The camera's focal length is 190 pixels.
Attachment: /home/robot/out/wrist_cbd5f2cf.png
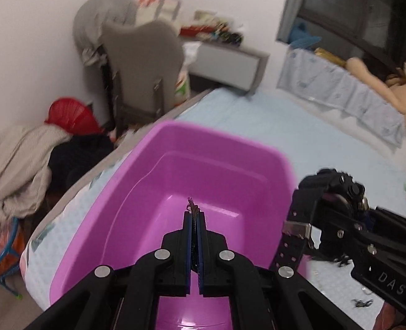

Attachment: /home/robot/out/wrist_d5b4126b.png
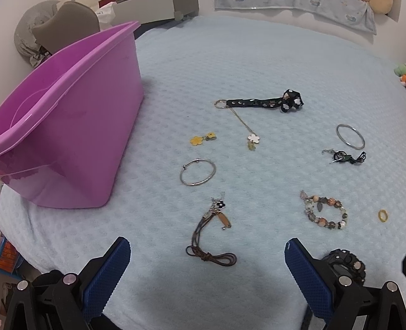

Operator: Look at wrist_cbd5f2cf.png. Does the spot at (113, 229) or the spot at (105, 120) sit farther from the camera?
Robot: The spot at (105, 120)
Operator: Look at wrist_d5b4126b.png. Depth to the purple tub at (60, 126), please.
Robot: 147 millimeters
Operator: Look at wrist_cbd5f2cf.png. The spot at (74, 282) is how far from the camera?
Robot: 129 millimeters
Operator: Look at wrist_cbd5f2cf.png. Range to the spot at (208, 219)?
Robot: 417 millimeters
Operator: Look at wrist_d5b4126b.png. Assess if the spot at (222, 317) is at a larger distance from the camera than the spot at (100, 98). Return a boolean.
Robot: False
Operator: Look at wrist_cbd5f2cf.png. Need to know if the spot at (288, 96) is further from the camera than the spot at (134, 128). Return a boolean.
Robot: True
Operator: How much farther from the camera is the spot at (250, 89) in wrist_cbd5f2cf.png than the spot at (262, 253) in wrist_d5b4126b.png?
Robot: 708 millimeters
